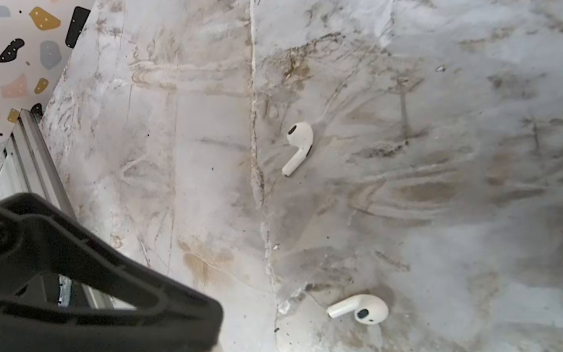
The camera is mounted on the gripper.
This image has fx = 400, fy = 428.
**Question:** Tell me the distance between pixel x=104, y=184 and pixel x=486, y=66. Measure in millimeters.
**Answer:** 321 millimetres

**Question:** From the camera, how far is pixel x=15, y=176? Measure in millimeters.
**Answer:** 510 millimetres

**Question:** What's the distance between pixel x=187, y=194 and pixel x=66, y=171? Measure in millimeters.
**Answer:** 220 millimetres

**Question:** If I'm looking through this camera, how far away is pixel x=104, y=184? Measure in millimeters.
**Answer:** 381 millimetres

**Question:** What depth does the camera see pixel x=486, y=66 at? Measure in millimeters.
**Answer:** 227 millimetres

